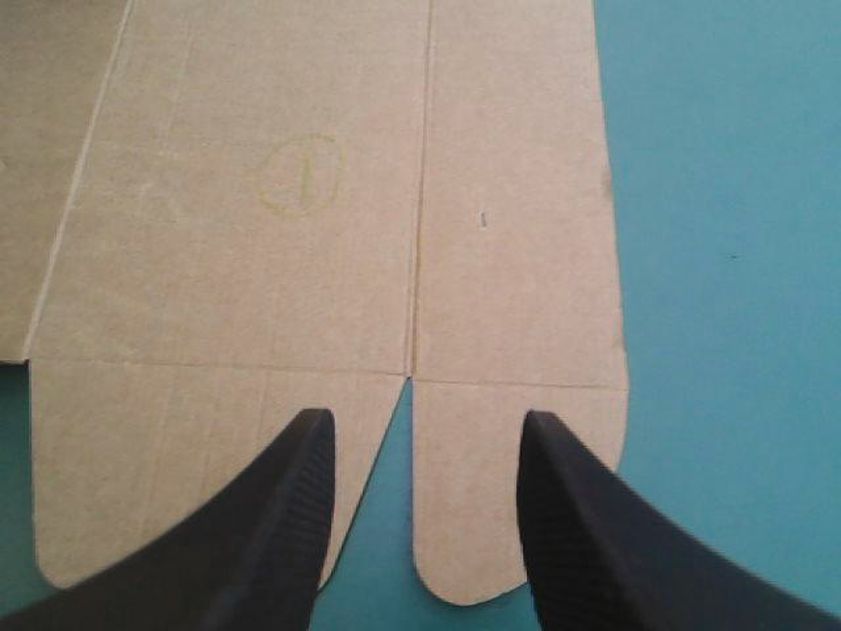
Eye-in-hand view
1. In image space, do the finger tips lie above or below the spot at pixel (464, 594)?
above
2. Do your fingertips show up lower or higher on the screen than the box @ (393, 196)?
lower
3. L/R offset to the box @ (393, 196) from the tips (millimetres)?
left by 16
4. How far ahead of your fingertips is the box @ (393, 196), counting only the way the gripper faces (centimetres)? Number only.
23.8
